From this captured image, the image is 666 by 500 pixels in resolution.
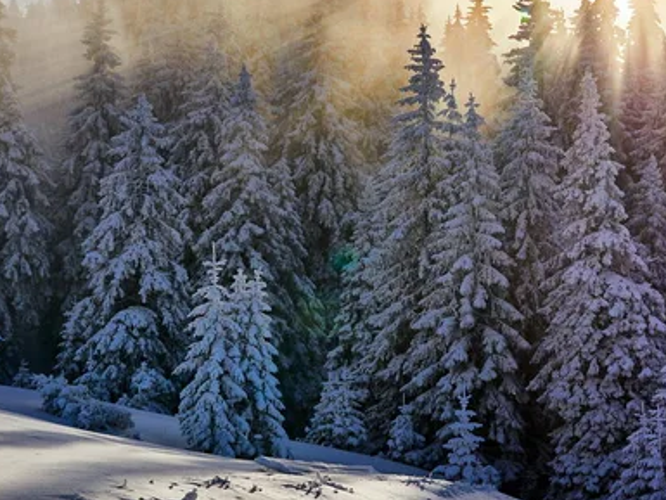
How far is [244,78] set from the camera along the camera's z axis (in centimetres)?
3202

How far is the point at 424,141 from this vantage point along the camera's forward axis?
2715cm

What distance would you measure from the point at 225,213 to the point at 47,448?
22.6 metres

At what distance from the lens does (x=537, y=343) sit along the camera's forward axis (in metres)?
25.1

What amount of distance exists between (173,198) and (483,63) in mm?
36629

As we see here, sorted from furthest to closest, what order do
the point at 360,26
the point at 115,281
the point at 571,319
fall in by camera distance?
1. the point at 360,26
2. the point at 115,281
3. the point at 571,319

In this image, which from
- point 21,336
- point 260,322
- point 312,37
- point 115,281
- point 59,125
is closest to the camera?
point 260,322

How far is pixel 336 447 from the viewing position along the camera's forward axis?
23.9 m

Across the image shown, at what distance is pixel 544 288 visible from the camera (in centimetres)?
2387

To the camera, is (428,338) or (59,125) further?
(59,125)

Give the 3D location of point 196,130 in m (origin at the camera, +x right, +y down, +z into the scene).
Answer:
(-6.45, -5.69, 35.41)

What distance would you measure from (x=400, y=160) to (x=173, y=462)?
67.0 ft

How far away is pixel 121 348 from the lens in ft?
89.1

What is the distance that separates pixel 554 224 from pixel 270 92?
27.1 m

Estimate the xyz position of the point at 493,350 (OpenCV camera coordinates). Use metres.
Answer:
(5.18, 3.22, 23.58)

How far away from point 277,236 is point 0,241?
12002mm

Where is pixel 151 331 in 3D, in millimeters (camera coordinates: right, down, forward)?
(-6519, 2904, 27612)

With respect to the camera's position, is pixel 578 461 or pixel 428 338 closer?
pixel 578 461

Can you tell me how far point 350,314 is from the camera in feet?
100

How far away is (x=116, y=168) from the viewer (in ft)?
95.0

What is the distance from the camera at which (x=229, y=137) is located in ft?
105

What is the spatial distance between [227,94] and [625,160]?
1907 centimetres

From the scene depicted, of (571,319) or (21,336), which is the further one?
(21,336)
